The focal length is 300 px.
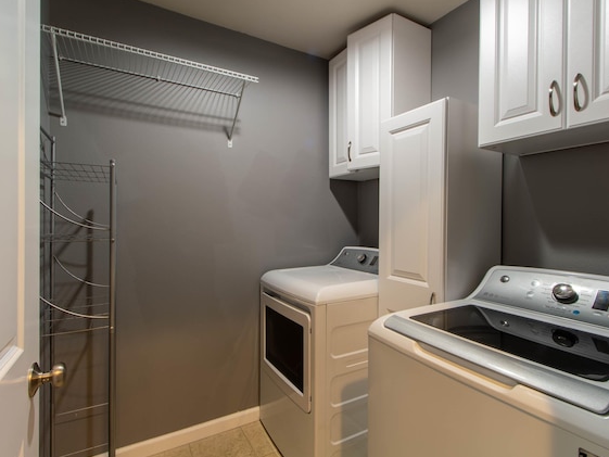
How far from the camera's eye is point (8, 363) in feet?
1.75

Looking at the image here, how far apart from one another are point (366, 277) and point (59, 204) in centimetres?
168

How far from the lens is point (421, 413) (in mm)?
885

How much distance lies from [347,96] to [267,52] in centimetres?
64

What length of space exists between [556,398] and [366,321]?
0.98 m

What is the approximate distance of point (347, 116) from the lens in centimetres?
199

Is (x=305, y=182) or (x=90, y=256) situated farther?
(x=305, y=182)

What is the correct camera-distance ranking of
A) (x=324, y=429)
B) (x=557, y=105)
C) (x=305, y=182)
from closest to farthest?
(x=557, y=105)
(x=324, y=429)
(x=305, y=182)

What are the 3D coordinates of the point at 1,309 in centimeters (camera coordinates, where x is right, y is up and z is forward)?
(-50, -14, 51)

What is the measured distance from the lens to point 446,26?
1763mm

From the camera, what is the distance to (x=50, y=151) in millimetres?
1524

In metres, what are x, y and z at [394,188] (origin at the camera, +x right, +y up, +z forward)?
(0.45, 0.20, 1.51)

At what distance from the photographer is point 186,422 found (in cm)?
185

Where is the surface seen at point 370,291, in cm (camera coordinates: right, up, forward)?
(35, -33, 159)

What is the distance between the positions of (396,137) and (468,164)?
358 millimetres

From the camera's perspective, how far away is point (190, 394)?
1.86m

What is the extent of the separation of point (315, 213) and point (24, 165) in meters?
1.77

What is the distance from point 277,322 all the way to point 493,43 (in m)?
1.72

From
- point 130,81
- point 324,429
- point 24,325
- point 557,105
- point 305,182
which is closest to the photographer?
point 24,325

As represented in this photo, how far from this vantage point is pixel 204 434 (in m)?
1.89

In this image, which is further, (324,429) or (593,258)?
(324,429)

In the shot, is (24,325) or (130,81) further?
(130,81)

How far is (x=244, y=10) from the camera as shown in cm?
178
